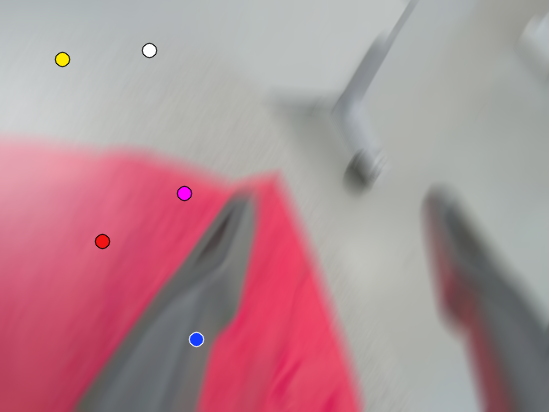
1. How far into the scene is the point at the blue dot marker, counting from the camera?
Close to 0.077 m.
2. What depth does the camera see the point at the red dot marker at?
I'd say 0.140 m.
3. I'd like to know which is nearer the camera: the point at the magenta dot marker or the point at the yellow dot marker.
Pretty sure it's the point at the magenta dot marker.
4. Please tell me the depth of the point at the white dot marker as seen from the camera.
Depth: 0.294 m.
